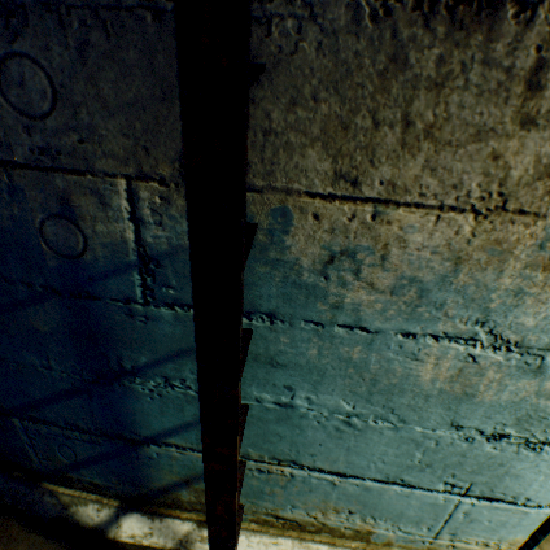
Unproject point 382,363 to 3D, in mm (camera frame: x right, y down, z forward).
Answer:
(272, 229, 1069)

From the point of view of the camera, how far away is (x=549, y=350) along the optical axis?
983 millimetres

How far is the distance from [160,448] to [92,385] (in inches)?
13.5

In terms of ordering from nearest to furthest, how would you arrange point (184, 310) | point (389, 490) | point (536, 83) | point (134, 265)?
1. point (536, 83)
2. point (134, 265)
3. point (184, 310)
4. point (389, 490)

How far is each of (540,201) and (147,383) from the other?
1.08 metres

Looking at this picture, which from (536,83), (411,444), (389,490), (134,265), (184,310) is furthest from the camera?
(389,490)

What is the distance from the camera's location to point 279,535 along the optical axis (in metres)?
1.64

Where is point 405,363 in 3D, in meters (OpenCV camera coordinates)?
(0.33, 0.23, 1.06)

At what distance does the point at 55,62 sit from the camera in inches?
29.2

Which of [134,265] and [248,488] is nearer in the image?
[134,265]

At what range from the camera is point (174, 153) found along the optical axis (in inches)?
32.1

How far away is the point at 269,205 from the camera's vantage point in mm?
854

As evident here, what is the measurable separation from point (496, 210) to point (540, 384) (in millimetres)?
518

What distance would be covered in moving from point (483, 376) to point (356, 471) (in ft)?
1.83

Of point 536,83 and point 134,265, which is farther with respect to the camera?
point 134,265

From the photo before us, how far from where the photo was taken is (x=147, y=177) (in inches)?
33.4

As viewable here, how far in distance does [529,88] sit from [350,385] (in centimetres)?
78

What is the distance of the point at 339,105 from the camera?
73 cm

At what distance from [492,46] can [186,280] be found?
741 millimetres

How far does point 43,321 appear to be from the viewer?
1135 millimetres

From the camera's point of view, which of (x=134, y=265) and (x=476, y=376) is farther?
(x=476, y=376)

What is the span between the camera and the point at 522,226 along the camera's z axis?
0.82m

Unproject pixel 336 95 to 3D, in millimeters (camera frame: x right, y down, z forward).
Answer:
(105, -308, 722)
